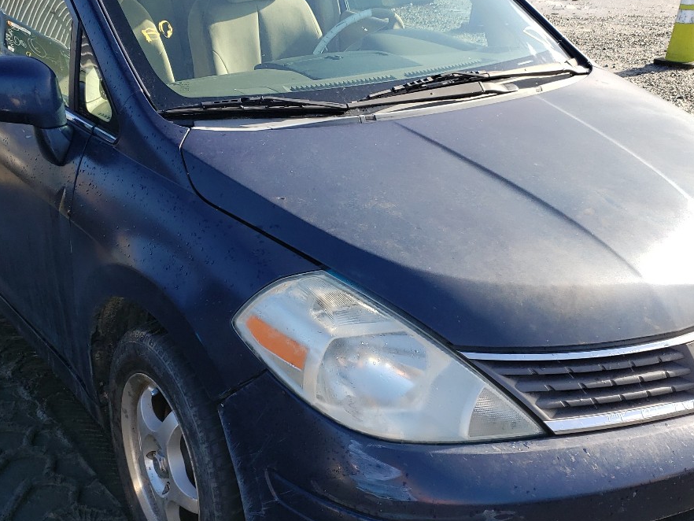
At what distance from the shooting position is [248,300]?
2.14 m

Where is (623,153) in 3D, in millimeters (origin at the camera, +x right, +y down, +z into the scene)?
(747, -290, 2688)

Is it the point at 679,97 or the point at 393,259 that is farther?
the point at 679,97

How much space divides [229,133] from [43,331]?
1.07 m

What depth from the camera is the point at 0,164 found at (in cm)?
315

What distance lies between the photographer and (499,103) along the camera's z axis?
116 inches

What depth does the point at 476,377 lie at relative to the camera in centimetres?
199

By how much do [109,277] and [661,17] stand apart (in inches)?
416

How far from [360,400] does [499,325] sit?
33 cm

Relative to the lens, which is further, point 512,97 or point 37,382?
point 37,382

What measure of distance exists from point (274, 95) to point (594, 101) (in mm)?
1003

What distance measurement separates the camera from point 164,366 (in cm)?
233

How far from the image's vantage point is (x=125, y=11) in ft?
9.21

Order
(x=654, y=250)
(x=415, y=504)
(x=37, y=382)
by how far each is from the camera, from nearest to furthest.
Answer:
(x=415, y=504), (x=654, y=250), (x=37, y=382)

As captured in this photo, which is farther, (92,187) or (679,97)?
(679,97)

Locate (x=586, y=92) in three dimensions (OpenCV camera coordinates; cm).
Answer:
(75, -53, 313)

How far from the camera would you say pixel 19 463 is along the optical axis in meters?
3.20

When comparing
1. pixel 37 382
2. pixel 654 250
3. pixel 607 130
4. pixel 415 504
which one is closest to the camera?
pixel 415 504

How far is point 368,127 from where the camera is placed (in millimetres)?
2701

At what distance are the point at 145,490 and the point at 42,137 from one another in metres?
1.05

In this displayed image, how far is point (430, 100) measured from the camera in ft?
9.51

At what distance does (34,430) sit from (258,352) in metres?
1.64

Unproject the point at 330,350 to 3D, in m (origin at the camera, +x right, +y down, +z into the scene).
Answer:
(-0.04, 0.19, 2.02)
